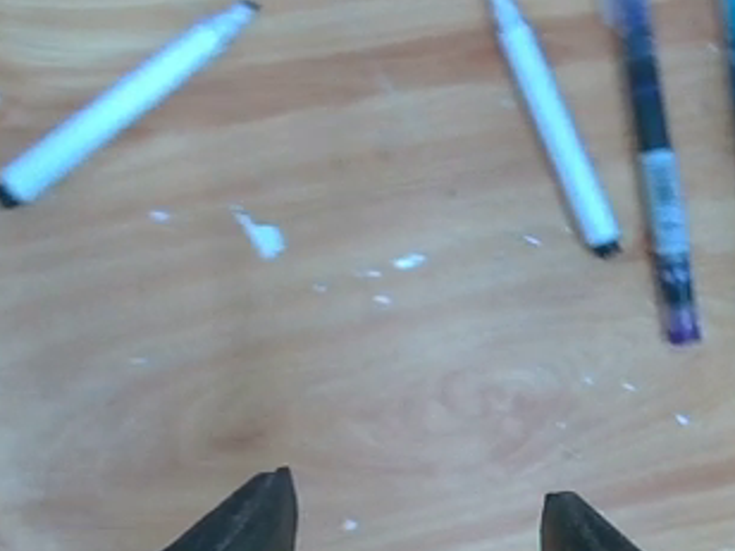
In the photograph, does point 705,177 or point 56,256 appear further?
point 705,177

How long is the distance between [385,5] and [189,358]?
0.113 m

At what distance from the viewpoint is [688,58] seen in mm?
287

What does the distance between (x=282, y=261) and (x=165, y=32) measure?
0.223ft

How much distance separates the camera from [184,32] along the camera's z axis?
0.262 metres

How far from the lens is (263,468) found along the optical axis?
0.263 m

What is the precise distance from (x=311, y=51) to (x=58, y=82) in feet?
0.222

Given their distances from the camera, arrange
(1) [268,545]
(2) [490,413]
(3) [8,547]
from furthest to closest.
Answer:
(2) [490,413] → (3) [8,547] → (1) [268,545]

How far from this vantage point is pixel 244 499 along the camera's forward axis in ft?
0.432

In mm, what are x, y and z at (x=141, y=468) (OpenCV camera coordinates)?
(-62, 54, 257)

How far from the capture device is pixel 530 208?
0.278 m

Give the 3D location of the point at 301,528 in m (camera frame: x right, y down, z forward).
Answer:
(-0.019, 0.073, 0.264)

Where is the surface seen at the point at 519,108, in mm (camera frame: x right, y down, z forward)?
(44, -48, 277)

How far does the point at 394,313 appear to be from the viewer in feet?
0.887

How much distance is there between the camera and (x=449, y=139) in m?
0.274

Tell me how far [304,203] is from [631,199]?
0.324 ft

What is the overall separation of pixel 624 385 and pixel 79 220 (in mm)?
165

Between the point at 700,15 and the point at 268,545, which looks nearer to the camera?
the point at 268,545

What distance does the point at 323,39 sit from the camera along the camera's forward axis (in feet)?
0.880

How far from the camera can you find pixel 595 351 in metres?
0.280

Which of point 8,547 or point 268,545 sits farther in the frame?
point 8,547

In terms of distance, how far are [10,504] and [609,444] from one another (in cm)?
17.4

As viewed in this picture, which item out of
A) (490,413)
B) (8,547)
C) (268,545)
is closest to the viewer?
(268,545)
